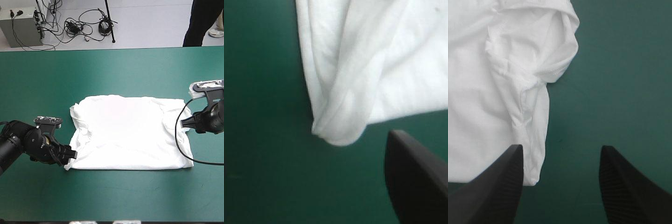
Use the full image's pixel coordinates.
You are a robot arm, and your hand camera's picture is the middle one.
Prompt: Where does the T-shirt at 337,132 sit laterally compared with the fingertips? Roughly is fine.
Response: Best guess: 17 mm to the right.

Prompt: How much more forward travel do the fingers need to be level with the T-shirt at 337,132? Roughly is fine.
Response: Roughly 44 mm ahead of the tips.

